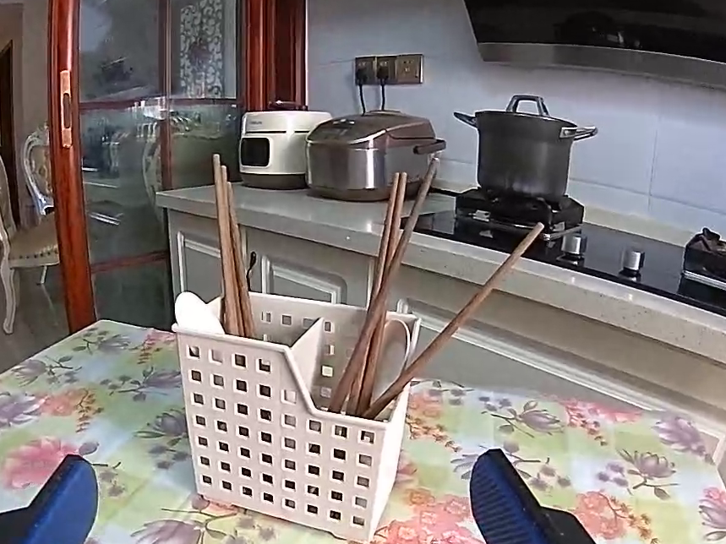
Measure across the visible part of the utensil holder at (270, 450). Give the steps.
Physical span ≈ 16.0 cm
Edge pixels: (269, 514), (300, 300)
Span in the image = sqrt((300 - 269)^2 + (514 - 300)^2) = 216 px
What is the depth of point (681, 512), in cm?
33.6
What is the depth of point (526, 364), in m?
0.729
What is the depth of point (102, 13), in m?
1.295
